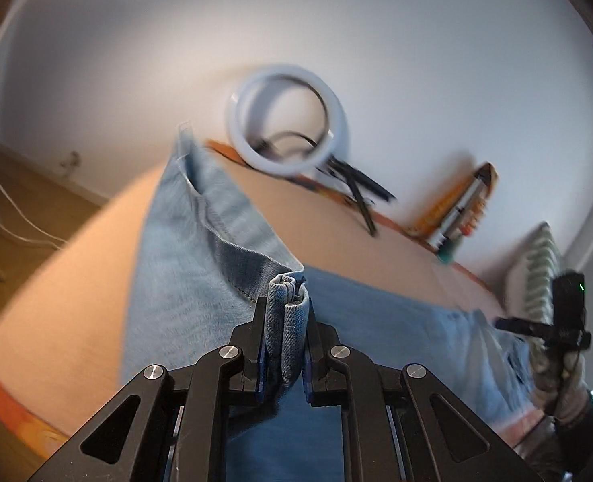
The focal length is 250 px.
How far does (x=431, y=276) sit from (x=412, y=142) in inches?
13.13

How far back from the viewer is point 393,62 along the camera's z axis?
0.43 m

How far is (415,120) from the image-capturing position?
20.15 inches

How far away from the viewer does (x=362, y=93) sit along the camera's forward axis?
0.48 m

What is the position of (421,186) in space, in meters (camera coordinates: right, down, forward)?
(0.348, -0.149, 0.617)

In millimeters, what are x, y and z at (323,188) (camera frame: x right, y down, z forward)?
(65, -126, 585)

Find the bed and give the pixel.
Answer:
(67, 279)

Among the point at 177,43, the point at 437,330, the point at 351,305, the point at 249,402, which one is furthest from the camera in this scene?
the point at 177,43

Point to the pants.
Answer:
[192, 279]

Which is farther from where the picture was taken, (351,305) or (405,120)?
(405,120)

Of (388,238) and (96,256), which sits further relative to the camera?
(388,238)

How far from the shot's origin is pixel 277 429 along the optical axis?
142 millimetres

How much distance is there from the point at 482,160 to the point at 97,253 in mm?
873

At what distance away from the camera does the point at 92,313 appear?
14.3cm

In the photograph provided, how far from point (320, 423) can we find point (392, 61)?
65.3 centimetres

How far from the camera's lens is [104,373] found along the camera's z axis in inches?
4.62

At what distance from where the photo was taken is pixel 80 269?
0.16m

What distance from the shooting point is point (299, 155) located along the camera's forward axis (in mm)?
571

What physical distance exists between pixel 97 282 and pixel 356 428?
8.75 inches
